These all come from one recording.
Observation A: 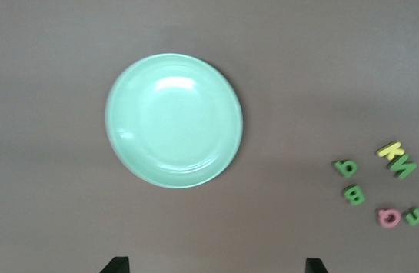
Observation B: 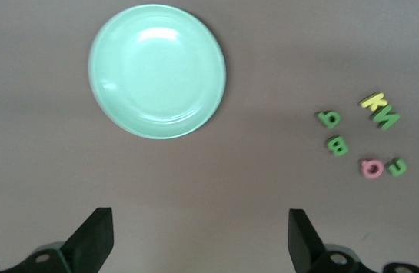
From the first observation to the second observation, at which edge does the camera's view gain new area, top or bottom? Bottom
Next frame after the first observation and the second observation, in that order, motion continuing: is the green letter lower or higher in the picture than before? Higher
